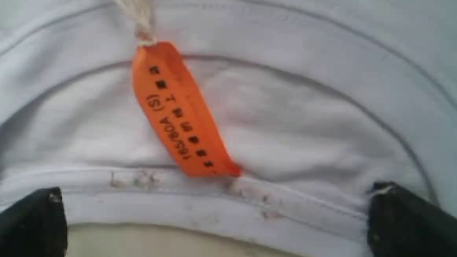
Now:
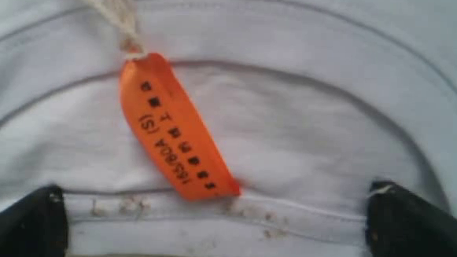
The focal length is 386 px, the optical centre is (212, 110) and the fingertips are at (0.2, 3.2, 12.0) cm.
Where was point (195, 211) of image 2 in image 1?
[199, 188]
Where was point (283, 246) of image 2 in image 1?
[279, 228]
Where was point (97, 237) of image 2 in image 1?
[114, 206]
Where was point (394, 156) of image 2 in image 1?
[391, 159]
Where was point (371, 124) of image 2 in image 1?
[368, 127]
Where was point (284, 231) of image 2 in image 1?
[280, 214]
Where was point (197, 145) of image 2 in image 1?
[199, 126]
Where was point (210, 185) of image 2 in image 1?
[208, 163]
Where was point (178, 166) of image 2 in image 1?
[180, 142]
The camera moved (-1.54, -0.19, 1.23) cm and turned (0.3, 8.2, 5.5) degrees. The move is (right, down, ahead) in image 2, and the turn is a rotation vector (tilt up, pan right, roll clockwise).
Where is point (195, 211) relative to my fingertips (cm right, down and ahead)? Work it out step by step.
In image 1: (199, 188)
Lens distortion: small
With the camera's turn undone = (199, 188) rotated by (-0.3, -8.2, -5.5) degrees = (151, 195)
Parallax in x = 151 - 195 = -44 px
Pixels from centre = 151 - 212 = -61 px
Depth = (focal length * move right - pixels from centre * move ahead) / parallax = (386 * (-1.54) - (-61) * 1.23) / (-44) = (-594.44 - (-75.03)) / (-44) = -519.41 / (-44) = 11.8 cm
Right of the camera = (x - centre x) * depth / focal length = (195 - 212) * 11.8 / 386 = -0.5 cm
Down from the camera = (y - centre y) * depth / focal length = (211 - 110) * 11.8 / 386 = 3.1 cm
From the fingertips = (right, down, depth) - fingertips = (-0.5, 3.1, 11.8) - (0.2, 3.2, 12.0) = (-0.7, -0.1, -0.2) cm
If I closed now, would that point be between the fingertips? yes
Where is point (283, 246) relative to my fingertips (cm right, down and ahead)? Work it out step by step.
In image 1: (279, 228)
Lens distortion: small
With the camera's turn undone = (279, 228) rotated by (-0.3, -8.2, -5.5) degrees = (234, 224)
Parallax in x = 234 - 283 = -49 px
Pixels from centre = 234 - 212 = 22 px
Depth = (focal length * move right - pixels from centre * move ahead) / parallax = (386 * (-1.54) - 22 * 1.23) / (-49) = (-594.44 - 27.06) / (-49) = -621.5 / (-49) = 12.7 cm
Right of the camera = (x - centre x) * depth / focal length = (283 - 212) * 12.7 / 386 = 2.3 cm
Down from the camera = (y - centre y) * depth / focal length = (246 - 110) * 12.7 / 386 = 4.5 cm
From the fingertips = (right, down, depth) - fingertips = (2.3, 4.5, 12.7) - (0.2, 3.2, 12.0) = (2.1, 1.3, 0.7) cm
If I closed now, would that point be between the fingertips? maybe
